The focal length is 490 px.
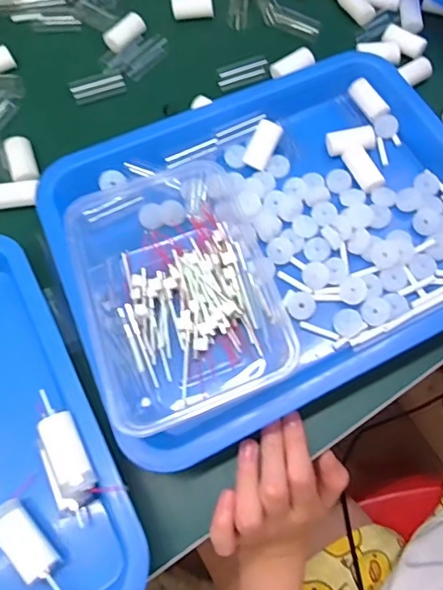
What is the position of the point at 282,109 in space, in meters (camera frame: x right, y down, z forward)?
(0.058, -0.173, 0.430)

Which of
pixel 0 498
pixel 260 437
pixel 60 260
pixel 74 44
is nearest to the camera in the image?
pixel 260 437

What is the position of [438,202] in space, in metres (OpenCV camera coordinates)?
(0.183, -0.079, 0.384)

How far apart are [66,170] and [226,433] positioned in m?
0.245

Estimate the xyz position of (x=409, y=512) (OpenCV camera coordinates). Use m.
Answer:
(0.243, 0.273, 0.624)

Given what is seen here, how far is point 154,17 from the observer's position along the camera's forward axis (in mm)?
495

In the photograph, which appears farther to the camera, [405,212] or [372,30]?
[372,30]

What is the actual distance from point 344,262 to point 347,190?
67mm

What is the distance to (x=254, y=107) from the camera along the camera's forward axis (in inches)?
17.05

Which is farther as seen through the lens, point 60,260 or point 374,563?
point 374,563

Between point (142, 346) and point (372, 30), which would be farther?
point (372, 30)

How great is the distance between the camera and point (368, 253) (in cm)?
37.0

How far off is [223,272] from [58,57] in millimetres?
302

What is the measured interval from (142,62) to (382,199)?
0.274m

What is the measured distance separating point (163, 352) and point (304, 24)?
0.365 metres

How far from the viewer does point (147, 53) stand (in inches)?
18.71

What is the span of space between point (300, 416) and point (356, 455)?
23.87 inches

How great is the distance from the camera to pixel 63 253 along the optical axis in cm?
38.6

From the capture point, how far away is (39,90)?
18.77 inches

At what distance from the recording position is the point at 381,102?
1.364 ft

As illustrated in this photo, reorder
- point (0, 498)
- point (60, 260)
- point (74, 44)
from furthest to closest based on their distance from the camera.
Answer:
point (74, 44) → point (0, 498) → point (60, 260)

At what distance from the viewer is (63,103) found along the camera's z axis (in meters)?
0.475

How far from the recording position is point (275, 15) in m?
0.484
